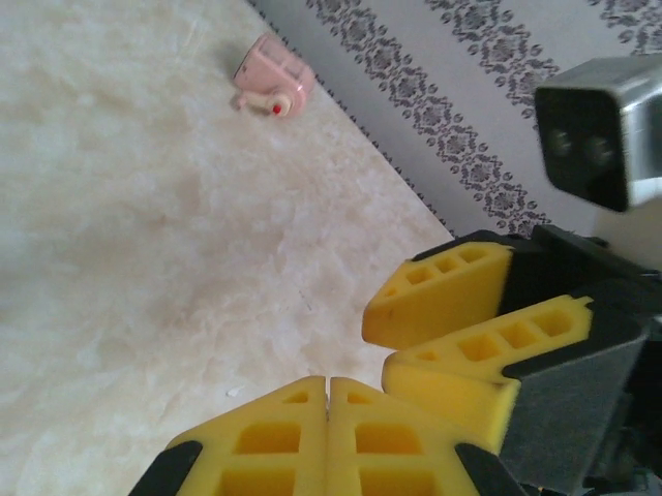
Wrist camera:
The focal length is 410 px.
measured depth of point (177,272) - 328 millimetres
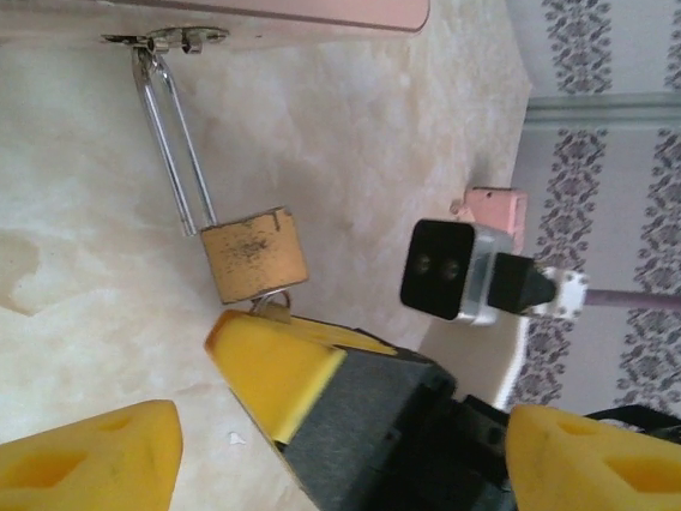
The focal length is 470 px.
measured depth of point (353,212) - 333 millimetres
